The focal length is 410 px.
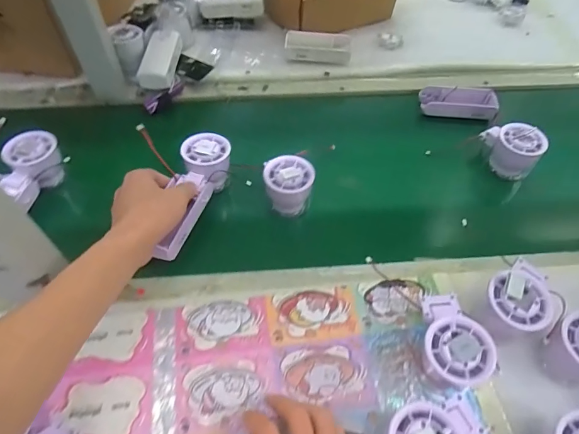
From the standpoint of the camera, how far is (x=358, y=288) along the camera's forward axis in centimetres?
43.7

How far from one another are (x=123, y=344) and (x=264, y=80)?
43.8 cm

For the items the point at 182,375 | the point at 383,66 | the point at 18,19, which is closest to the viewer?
the point at 182,375

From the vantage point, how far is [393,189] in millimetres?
573

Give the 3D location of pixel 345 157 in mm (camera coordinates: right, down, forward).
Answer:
(77, -82, 568)

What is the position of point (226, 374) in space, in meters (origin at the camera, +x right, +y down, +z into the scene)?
(-0.058, 0.147, 0.387)

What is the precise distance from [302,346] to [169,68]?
444 millimetres

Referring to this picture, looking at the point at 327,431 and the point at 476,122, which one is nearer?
the point at 327,431

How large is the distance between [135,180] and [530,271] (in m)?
0.407

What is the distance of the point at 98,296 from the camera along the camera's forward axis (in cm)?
32.1

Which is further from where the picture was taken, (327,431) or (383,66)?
(383,66)

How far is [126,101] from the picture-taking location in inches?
24.45

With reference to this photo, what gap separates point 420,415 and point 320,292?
0.497 ft

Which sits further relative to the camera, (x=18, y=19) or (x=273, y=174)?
(x=18, y=19)

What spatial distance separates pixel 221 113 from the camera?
2.021ft

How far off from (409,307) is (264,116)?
1.141ft

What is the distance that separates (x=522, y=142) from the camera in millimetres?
523

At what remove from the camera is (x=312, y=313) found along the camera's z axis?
0.421m

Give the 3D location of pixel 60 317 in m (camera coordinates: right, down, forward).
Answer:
(-0.160, 0.070, 0.292)

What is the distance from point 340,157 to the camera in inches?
22.33

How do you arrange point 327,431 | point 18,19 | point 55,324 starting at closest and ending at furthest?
point 55,324
point 327,431
point 18,19

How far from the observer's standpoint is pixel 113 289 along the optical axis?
1.122 ft

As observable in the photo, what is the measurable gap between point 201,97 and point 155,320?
1.167 ft
